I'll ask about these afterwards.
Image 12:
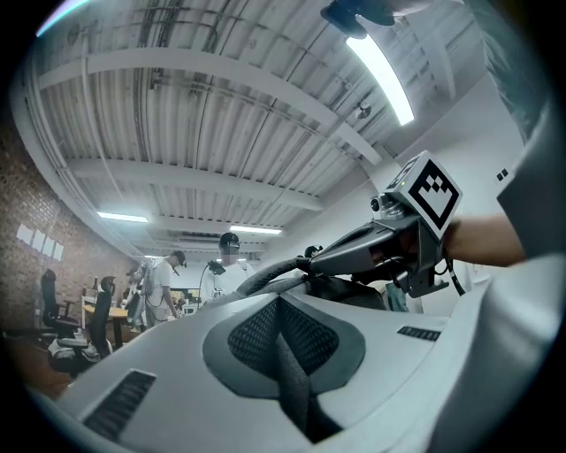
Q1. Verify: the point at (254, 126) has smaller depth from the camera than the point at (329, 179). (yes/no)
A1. Yes

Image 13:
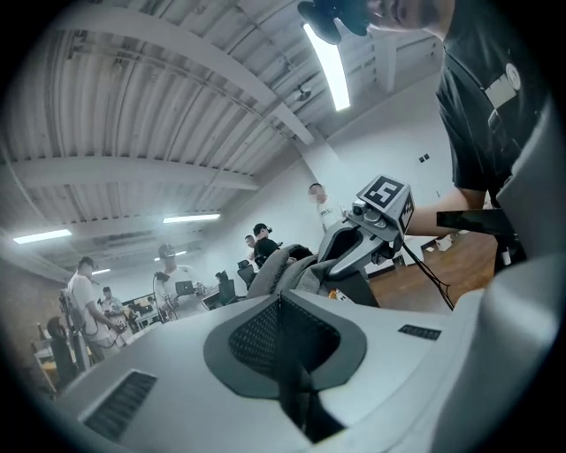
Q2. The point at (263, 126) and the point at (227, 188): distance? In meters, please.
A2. About 1.82 metres apart.

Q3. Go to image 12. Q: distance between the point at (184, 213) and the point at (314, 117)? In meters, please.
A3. I get 3.51 metres.

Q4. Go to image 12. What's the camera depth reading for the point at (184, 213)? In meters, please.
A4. That's 3.01 metres.

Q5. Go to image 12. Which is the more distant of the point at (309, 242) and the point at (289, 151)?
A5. The point at (309, 242), I'd say.

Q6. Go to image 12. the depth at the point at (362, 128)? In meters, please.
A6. 1.82 metres, roughly.

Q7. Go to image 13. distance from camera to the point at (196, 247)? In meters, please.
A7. The depth is 4.67 metres.

